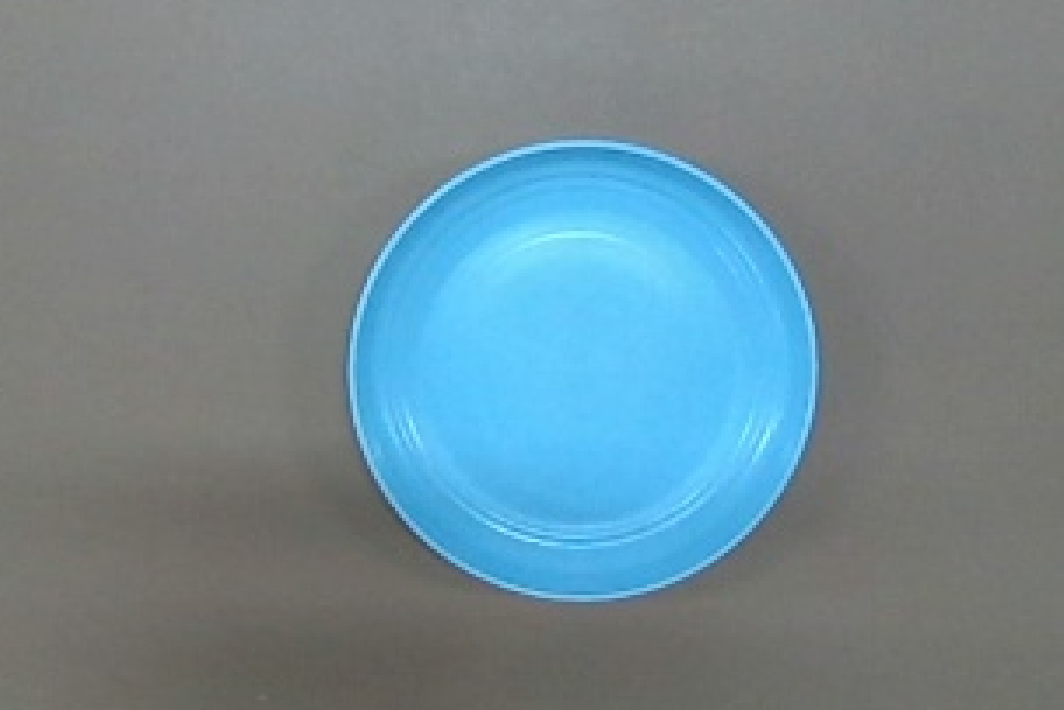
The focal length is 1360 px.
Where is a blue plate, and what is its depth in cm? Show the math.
Position in the image: (586, 327)
Edges: (420, 535), (746, 208)
Size in pixels = √((746 - 420)² + (535 - 208)²) = 462 px
Actual size ≈ 19.6 cm
Depth = focal length × actual size / size in pixels = 1360 × 19.6 / 462 = 57.7 cm
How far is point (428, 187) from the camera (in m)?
0.594
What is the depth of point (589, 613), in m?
0.608
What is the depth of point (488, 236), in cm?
58.8
